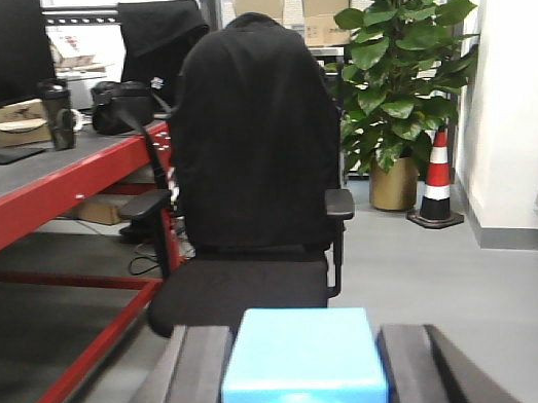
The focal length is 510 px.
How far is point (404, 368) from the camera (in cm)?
9.3
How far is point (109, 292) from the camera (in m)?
2.257
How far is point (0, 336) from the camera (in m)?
1.993
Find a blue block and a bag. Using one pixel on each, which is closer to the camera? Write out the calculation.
Blue block: at (306, 382), depth ≈ 8.7 cm
Bag: at (132, 98), depth ≈ 180.1 cm
Comparison: 8.7 < 180.1
Closer: blue block
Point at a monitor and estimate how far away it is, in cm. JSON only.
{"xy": [12, 59], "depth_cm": 150.0}
